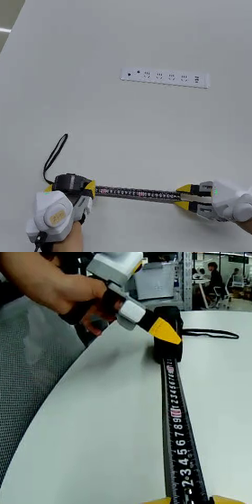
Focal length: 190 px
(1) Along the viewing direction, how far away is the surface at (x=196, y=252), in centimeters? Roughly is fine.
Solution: It's roughly 501 centimeters from the lens.
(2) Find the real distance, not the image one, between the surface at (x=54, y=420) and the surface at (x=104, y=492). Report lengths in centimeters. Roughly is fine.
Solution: Estimated: 13 centimeters.
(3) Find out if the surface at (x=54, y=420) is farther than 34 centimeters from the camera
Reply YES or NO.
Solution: NO
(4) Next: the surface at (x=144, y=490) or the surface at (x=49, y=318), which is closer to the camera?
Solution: The surface at (x=144, y=490) is closer to the camera.
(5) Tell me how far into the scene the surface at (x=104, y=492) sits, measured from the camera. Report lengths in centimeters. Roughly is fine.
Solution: 14 centimeters or so.
